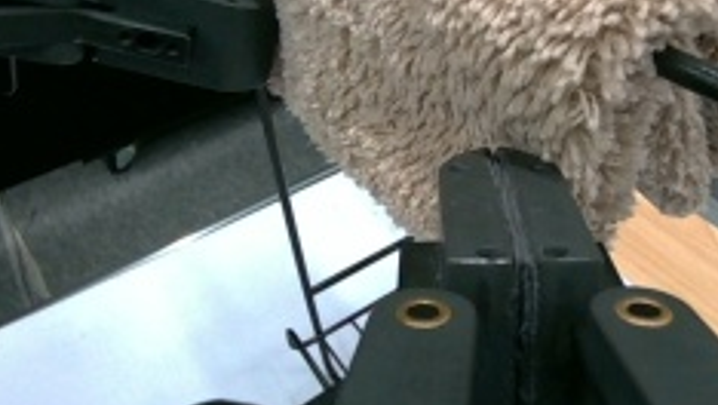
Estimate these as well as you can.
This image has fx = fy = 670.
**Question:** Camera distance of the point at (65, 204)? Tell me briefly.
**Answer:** From the viewpoint of this photo, the point at (65, 204) is 151.1 cm away.

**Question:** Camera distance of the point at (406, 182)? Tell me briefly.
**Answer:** From the viewpoint of this photo, the point at (406, 182) is 13.5 cm away.

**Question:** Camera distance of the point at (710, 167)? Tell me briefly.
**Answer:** From the viewpoint of this photo, the point at (710, 167) is 12.2 cm away.

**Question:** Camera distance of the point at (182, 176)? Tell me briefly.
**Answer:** From the viewpoint of this photo, the point at (182, 176) is 155.3 cm away.

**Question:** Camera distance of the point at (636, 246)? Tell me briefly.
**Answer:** From the viewpoint of this photo, the point at (636, 246) is 42.7 cm away.

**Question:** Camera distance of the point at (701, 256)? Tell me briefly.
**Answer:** From the viewpoint of this photo, the point at (701, 256) is 41.5 cm away.

